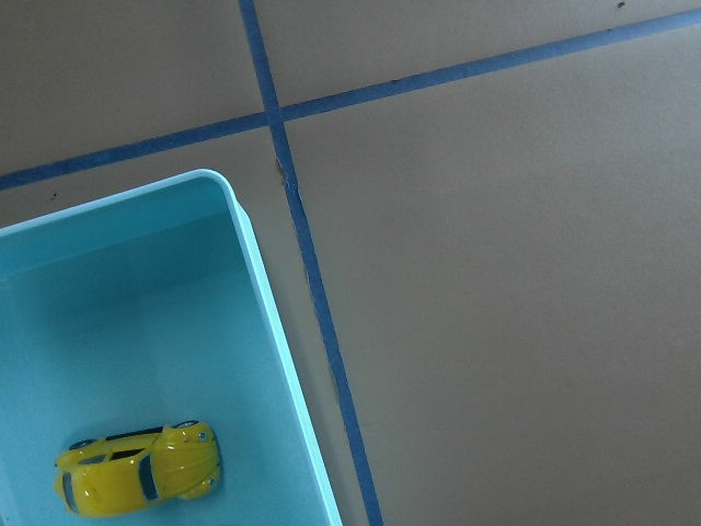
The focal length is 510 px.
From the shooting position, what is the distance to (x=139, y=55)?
0.352m

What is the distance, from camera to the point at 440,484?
37.1 centimetres

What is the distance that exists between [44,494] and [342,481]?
0.685ft

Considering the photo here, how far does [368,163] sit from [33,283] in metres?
0.246

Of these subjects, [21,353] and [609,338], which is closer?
[21,353]

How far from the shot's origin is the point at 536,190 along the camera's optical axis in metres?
0.369

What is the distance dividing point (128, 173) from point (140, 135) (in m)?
0.028

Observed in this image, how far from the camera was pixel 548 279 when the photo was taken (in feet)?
1.217

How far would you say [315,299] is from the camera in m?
0.363

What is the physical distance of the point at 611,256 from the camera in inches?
14.68

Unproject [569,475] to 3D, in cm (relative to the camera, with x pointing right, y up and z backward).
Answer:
(16.1, -15.9, -37.5)

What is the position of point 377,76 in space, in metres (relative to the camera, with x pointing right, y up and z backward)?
(0.018, 0.132, -0.360)

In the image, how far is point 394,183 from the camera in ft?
1.192

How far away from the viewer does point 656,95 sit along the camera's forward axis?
0.371 metres

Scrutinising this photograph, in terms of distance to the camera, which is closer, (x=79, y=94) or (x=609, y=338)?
(x=79, y=94)

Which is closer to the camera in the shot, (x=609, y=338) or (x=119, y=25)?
(x=119, y=25)

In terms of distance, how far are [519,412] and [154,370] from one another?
0.864ft

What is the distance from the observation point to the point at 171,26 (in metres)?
0.352

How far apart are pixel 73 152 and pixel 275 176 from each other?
0.140m

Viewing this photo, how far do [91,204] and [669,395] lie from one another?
409 mm

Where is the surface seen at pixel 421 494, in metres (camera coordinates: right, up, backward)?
(0.051, -0.171, -0.370)
